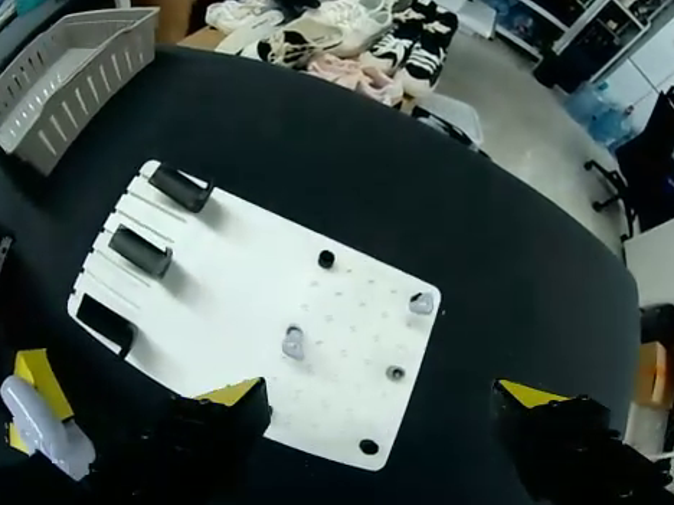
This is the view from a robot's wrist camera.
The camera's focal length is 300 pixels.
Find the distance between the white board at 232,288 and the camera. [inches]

9

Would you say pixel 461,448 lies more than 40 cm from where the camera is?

nope

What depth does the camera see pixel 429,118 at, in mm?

1167

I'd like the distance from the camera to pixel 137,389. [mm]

185

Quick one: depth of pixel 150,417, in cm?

18

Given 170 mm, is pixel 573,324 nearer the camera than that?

nope

